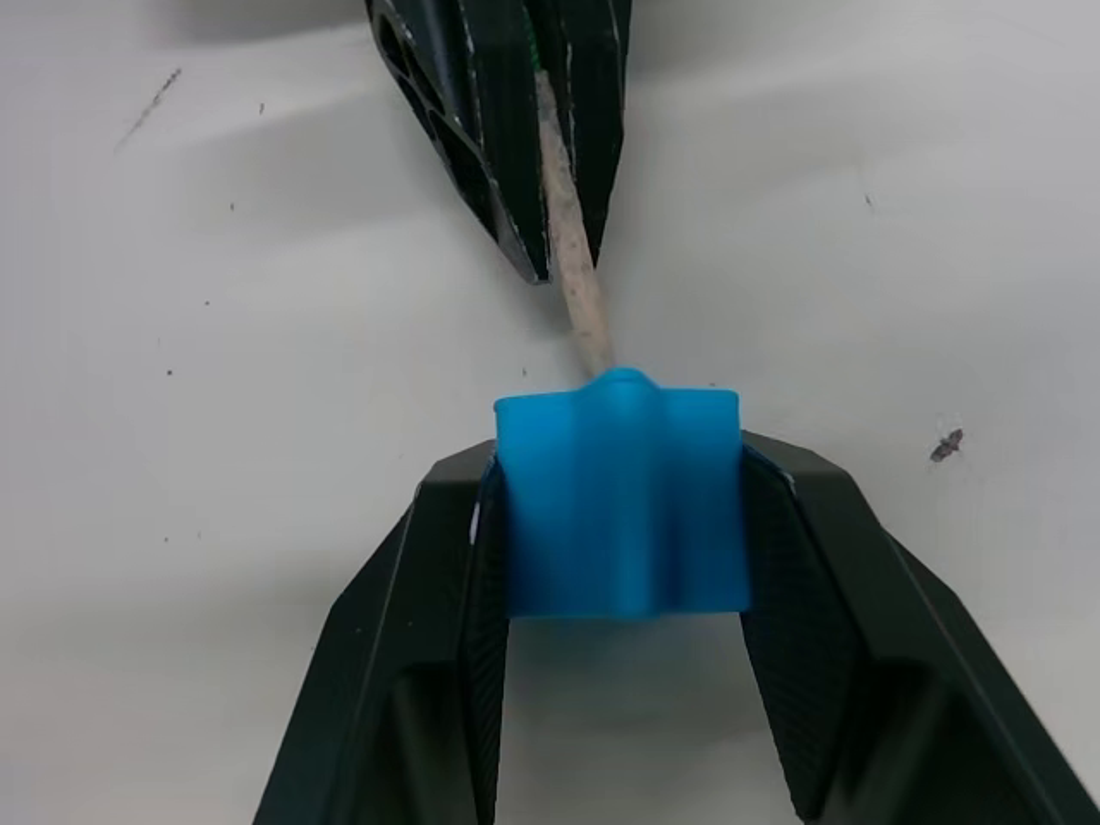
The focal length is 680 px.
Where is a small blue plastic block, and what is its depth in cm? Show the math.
Pixel: (621, 468)
Edge pixels: (614, 370), (631, 617)
Apparent size = √((631 − 614)² + (617 − 370)²) = 248 px
True size ≈ 2.9 cm
Depth = focal length × true size ÷ apparent size = 680 × 2.9 ÷ 248 = 8.0 cm
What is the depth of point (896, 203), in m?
0.117
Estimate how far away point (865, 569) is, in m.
0.063
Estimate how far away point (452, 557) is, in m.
0.066
